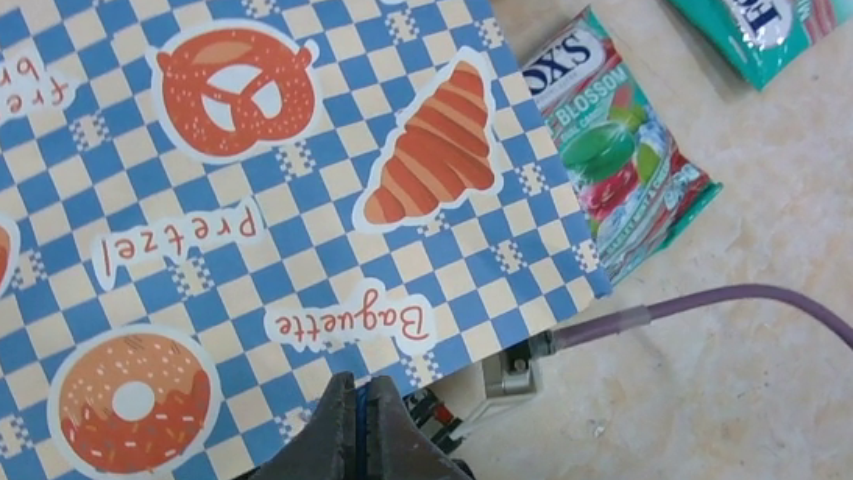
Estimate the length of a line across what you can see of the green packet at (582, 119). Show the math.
Physical size ~ 14.8 cm
Edges: (535, 54), (671, 240)
Size in the image = sqrt((671 - 535)**2 + (240 - 54)**2) = 230 px
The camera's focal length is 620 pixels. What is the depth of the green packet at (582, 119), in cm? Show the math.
Distance from the camera = focal length * physical size / size in the image = 620 * 14.8 / 230 = 39.9 cm
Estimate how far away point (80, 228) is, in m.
0.201
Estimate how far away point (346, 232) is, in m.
0.203
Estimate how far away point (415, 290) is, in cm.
20.2
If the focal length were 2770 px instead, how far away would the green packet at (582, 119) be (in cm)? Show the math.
Distance from the camera = focal length * physical size / size in the image = 2770 * 14.8 / 230 = 178.2 cm
